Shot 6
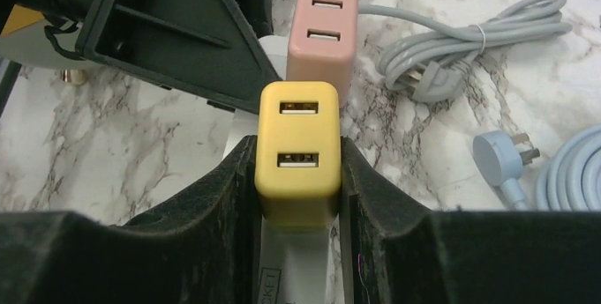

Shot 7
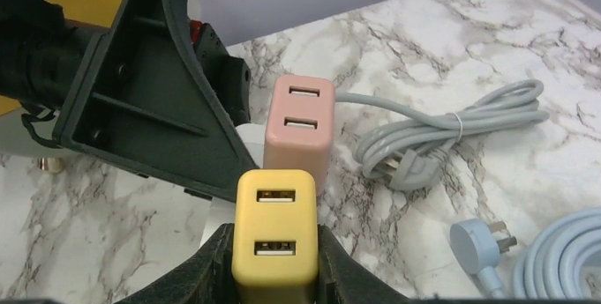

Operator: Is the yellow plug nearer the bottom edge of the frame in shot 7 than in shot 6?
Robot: yes
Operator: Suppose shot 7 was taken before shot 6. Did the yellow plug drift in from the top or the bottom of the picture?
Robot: the bottom
